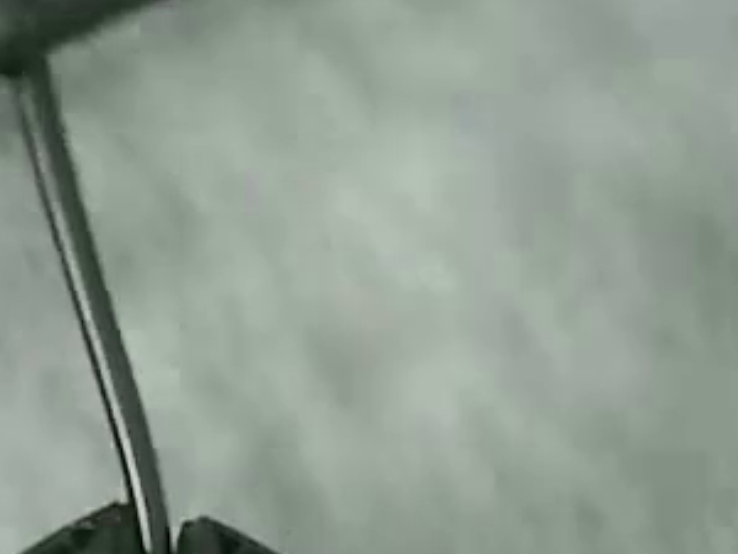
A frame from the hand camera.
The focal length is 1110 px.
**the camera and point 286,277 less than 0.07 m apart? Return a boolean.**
false

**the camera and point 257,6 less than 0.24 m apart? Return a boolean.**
true

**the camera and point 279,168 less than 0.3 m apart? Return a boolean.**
true

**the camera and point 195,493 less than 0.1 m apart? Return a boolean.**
false

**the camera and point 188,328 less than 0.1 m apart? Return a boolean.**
false

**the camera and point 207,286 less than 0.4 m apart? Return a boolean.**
true

